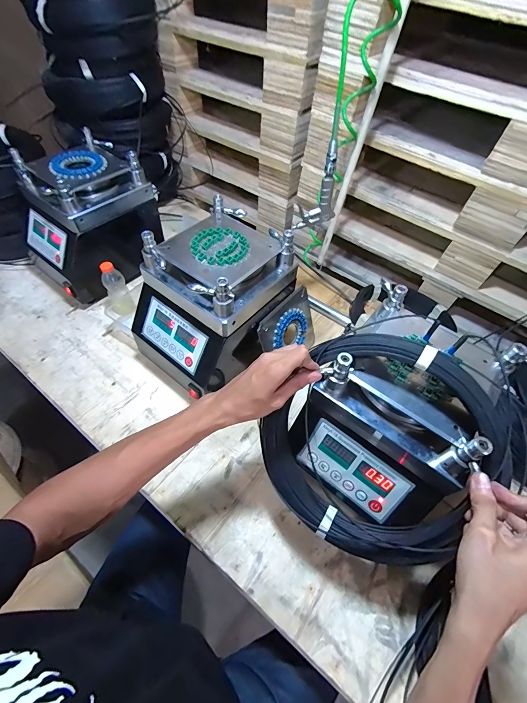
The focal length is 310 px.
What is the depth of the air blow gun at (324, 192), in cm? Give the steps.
Opposite edges: (332, 137), (316, 226)
Physical span ≈ 18.7 cm
Span in the image = √((332 - 316)² + (226 - 137)²) = 90 px
Depth = focal length × physical span / span in the image = 310 × 18.7 / 90 = 64.4 cm
